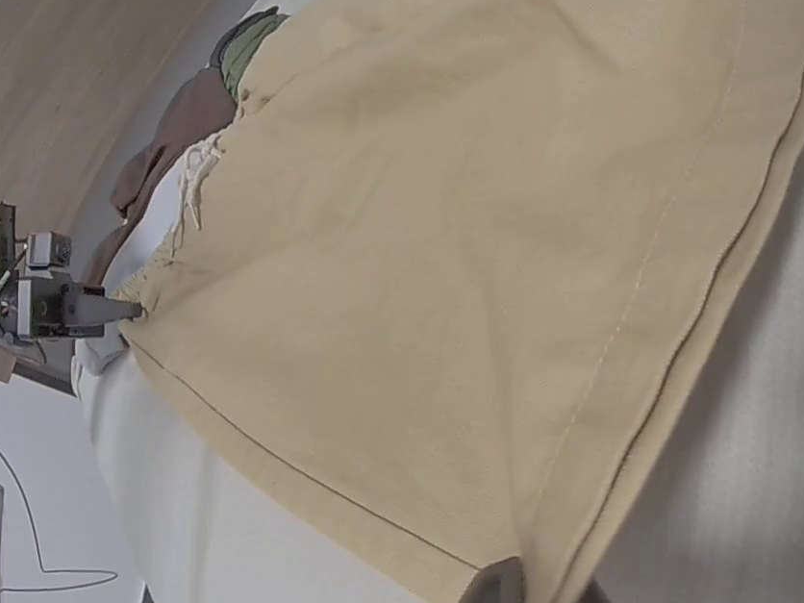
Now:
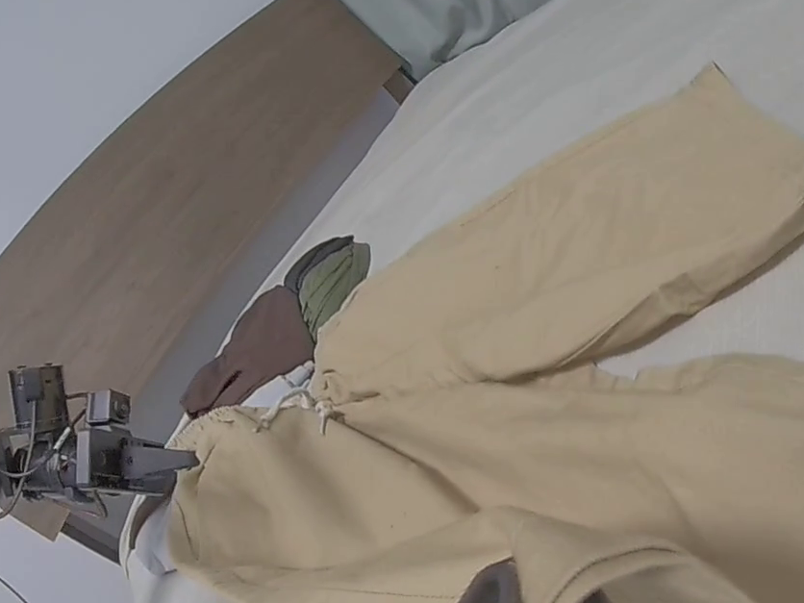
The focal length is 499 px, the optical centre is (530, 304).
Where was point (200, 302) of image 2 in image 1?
[129, 118]
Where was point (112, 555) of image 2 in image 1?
[62, 385]
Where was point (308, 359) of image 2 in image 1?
[230, 121]
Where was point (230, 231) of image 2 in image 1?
[155, 42]
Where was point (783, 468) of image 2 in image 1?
out of view
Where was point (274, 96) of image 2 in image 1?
out of view
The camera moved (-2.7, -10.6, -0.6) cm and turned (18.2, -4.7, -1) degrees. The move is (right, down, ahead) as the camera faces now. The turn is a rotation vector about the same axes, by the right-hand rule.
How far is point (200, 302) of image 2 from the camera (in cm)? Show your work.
In image 1: (129, 118)
Lens distortion: too large to triangulate
Estimated depth ≈ 95.1 cm
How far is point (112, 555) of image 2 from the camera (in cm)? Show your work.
In image 1: (62, 385)
Lens distortion: too large to triangulate
Estimated depth ≈ 73.4 cm
